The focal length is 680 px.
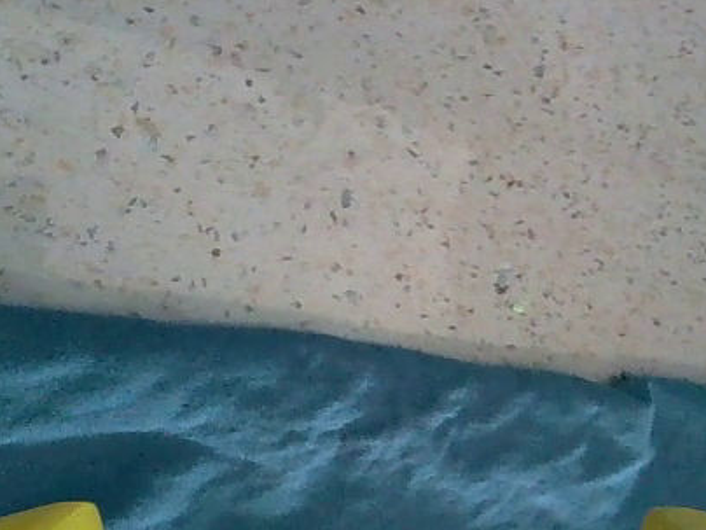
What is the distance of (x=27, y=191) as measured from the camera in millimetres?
157

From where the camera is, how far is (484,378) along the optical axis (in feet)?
0.70

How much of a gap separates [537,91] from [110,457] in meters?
0.17

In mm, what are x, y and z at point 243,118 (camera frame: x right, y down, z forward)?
(-29, -38, 180)

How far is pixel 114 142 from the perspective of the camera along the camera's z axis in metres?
0.17

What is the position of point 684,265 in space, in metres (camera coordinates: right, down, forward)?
(0.132, 0.000, 0.268)

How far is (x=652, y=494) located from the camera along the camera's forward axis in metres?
0.25

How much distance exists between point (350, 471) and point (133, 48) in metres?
0.13

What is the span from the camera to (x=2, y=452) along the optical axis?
151mm

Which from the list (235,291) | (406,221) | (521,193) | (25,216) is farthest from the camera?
(521,193)

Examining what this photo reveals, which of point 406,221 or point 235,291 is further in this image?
point 406,221

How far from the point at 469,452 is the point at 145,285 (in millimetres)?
109

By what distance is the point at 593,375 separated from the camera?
24.7 cm

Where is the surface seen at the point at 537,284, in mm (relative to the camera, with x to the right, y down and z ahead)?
(63, 7, 232)

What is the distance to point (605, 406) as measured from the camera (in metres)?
0.23

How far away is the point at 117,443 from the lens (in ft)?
0.54

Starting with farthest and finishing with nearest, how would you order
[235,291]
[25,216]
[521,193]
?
[521,193] > [235,291] > [25,216]

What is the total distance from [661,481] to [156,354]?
20.0 centimetres

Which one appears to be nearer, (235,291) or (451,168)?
(235,291)

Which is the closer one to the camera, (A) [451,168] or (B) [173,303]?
(B) [173,303]

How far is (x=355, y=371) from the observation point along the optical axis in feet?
0.62

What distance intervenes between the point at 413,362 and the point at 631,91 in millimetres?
133

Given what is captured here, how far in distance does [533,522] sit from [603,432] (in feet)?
0.13
